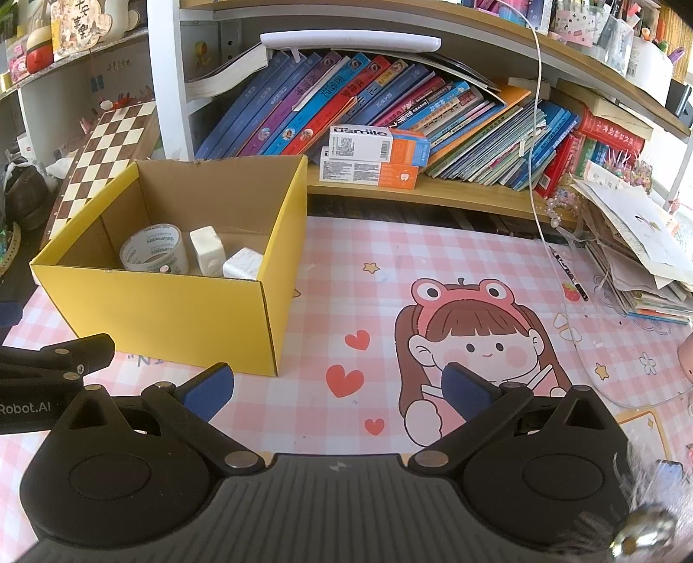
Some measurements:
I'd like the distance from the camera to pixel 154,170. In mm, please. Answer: 357
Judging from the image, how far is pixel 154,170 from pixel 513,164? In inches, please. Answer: 22.5
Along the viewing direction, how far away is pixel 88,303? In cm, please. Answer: 22.8
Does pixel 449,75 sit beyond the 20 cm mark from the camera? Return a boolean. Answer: true
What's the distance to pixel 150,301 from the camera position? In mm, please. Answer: 216
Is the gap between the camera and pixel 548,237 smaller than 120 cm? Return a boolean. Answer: true
